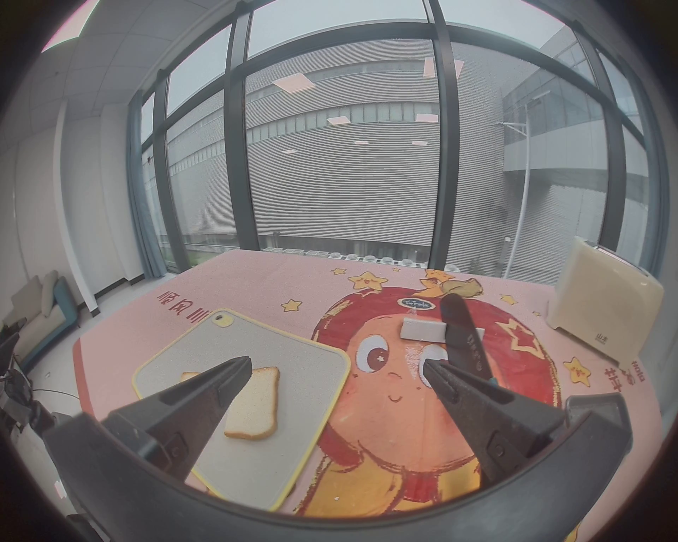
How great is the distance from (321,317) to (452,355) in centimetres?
19.2

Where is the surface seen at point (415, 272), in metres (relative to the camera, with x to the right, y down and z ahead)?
(0.188, 0.003, 0.417)

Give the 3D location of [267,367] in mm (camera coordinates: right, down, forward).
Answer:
(-82, 115, 198)

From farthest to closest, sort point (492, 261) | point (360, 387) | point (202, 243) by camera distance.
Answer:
point (202, 243), point (492, 261), point (360, 387)

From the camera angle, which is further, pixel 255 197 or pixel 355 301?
pixel 255 197

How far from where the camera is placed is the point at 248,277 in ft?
1.385

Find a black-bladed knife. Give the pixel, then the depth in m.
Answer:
(462, 338), 0.172 m

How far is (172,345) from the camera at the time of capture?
0.694 feet

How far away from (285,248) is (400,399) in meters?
1.420

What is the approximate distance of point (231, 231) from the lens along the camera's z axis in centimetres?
156.1

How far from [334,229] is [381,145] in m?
0.625

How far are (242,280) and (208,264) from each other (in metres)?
0.219

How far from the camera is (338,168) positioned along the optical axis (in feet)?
3.574

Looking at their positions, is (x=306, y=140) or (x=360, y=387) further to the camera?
(x=306, y=140)

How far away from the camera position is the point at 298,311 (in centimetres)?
30.3

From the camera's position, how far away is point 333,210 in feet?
4.003

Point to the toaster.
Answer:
(603,300)

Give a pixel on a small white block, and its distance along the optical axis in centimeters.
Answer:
(422,328), 22.7 centimeters

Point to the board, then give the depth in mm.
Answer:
[211, 347], 220 mm

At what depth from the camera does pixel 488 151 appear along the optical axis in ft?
2.340

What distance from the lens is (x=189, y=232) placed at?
6.005ft
